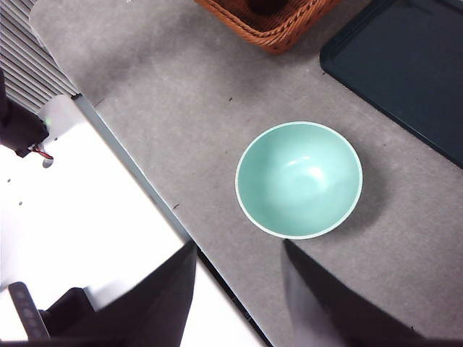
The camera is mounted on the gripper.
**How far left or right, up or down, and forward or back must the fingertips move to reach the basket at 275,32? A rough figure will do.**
In gripper coordinates, the offset from the fingertips to the basket at 275,32 is 44 mm right, 86 mm up and 300 mm forward.

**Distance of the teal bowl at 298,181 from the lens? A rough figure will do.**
The z-distance from the camera to the teal bowl at 298,181 is 367 mm.

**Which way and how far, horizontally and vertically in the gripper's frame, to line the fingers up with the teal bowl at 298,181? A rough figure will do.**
The alignment correction needed for the teal bowl at 298,181 in the gripper's frame is 69 mm right and 70 mm down.

